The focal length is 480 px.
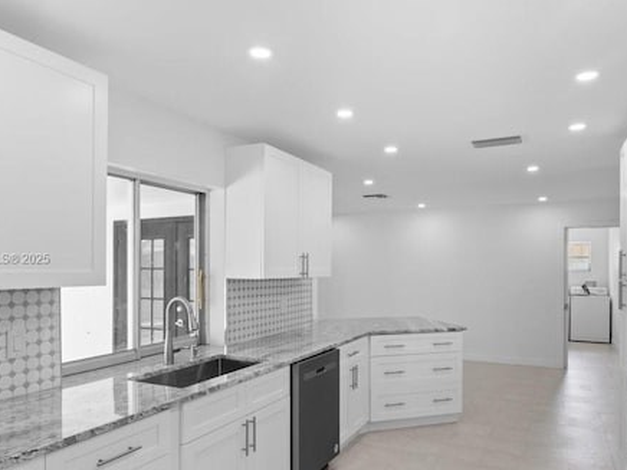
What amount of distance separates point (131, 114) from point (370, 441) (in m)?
3.11

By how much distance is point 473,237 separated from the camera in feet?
24.8

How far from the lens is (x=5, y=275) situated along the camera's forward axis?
181 centimetres

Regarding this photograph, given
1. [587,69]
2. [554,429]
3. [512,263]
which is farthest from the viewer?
[512,263]

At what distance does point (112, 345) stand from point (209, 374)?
2.05 feet

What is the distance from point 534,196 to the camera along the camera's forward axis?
21.7ft

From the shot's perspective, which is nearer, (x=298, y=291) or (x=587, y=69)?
(x=587, y=69)

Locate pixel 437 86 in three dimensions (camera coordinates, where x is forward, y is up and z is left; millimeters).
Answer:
(2801, 854, -723)

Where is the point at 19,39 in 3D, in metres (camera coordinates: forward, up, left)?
(1.90, 0.74, 1.12)

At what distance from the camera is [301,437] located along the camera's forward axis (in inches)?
120

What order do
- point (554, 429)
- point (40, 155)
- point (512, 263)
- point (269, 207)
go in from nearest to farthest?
1. point (40, 155)
2. point (269, 207)
3. point (554, 429)
4. point (512, 263)

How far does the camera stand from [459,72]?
2.59m

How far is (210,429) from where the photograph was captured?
7.60 feet

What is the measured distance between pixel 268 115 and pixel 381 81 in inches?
36.3

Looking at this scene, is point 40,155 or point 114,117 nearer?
point 40,155

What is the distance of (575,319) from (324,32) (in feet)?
28.2

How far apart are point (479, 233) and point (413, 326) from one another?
11.5ft

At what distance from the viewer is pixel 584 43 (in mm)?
2250

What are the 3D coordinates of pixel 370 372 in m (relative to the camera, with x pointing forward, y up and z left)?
(4.22, -1.24, -0.51)

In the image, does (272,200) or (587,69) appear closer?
(587,69)

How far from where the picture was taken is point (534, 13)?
6.53 feet

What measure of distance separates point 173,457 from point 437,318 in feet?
20.6

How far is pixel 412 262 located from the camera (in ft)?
26.5
